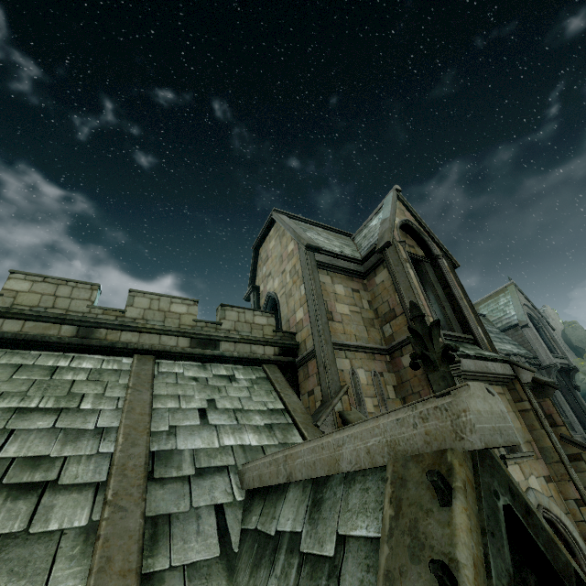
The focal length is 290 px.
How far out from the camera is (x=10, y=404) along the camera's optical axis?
586cm

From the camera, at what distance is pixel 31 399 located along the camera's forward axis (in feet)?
20.1

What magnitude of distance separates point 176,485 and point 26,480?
7.35 feet

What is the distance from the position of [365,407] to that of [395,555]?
7.48m

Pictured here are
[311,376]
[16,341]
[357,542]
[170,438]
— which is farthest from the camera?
[311,376]

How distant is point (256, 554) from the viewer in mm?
3920

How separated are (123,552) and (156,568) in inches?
19.4

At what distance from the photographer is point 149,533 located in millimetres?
4348

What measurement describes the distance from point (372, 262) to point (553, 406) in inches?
343

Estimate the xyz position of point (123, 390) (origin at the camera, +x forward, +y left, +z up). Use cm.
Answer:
(721, 418, -240)

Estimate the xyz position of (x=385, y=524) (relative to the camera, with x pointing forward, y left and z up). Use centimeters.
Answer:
(231, -73, -182)

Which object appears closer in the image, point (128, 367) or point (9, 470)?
point (9, 470)

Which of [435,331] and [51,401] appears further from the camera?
[51,401]

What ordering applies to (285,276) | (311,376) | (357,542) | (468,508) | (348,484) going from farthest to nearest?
(285,276) → (311,376) → (348,484) → (357,542) → (468,508)

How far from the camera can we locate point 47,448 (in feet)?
17.0

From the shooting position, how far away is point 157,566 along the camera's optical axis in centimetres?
399

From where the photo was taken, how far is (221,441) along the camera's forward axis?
6516 millimetres

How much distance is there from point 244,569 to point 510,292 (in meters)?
36.7

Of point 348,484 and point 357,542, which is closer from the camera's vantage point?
point 357,542

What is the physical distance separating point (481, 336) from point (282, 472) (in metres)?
10.0

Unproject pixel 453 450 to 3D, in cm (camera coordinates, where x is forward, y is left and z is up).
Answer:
(215, -118, -116)

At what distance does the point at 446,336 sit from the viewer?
1063cm

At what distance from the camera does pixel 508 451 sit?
9.01 meters
